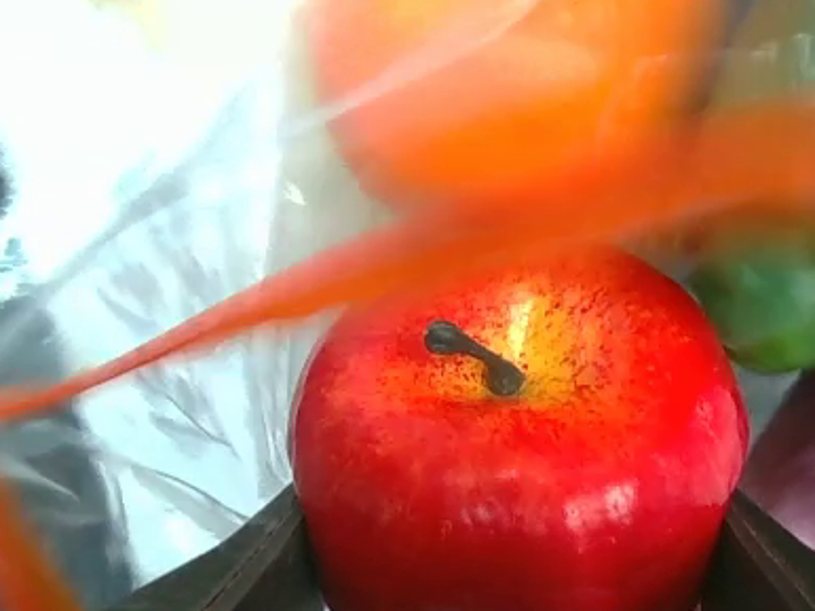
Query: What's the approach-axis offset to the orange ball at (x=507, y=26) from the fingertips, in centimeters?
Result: 5.7 centimeters
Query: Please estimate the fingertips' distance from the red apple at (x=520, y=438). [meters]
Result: 0.043 meters
